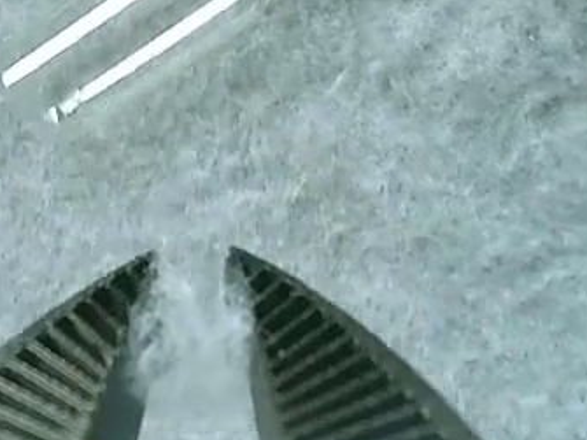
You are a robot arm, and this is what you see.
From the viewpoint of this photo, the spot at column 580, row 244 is ten inches away.
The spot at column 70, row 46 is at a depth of eleven inches.
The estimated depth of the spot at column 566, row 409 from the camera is ten inches.
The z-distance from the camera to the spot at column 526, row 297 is ten inches.
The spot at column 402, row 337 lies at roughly ten inches from the camera.
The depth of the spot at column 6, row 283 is eleven inches.
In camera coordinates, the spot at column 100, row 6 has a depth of eleven inches.
